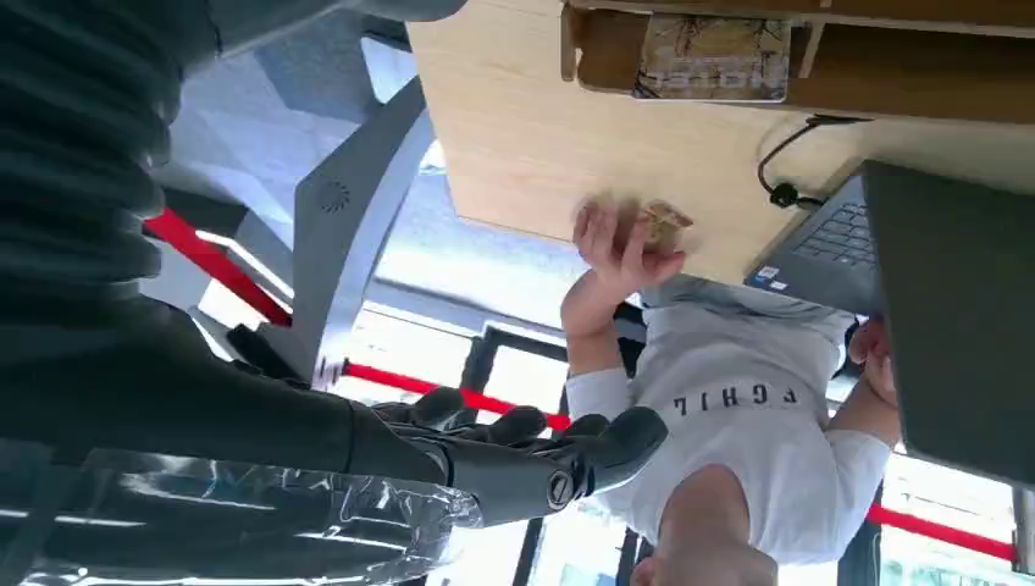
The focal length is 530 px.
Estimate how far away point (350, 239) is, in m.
1.319
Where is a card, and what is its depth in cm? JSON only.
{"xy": [715, 57], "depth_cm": 20.1}
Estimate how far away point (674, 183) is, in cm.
52.5
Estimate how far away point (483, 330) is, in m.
3.514
